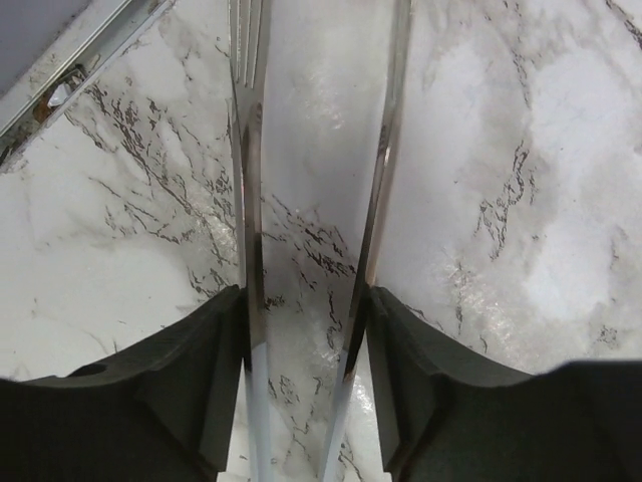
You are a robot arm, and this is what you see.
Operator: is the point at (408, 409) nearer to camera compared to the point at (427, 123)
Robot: yes
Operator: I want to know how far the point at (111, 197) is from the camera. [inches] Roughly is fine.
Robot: 6
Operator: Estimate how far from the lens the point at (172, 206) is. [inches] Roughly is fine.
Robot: 6
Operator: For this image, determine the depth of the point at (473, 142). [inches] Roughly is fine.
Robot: 5
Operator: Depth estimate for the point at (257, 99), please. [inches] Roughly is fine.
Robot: 5
